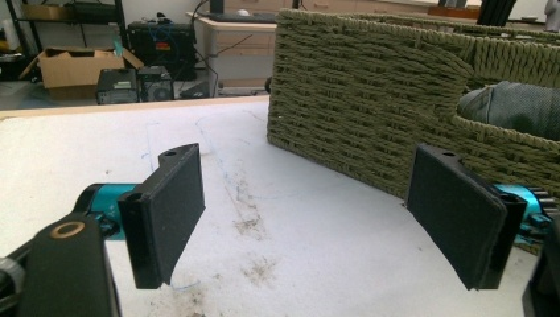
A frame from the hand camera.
Comparing how far the surface at (145, 77) and the surface at (465, 301) are from the camera, the farther is the surface at (145, 77).
Between the surface at (105, 138) and the surface at (535, 178), the one that lies farther from the camera is the surface at (105, 138).
Looking at the surface at (395, 299) and the surface at (7, 134), the one further back is the surface at (7, 134).
The surface at (87, 226) has a depth from the camera of 65 mm.
The distance from the surface at (145, 77) to the surface at (87, 226) is 1632 mm.
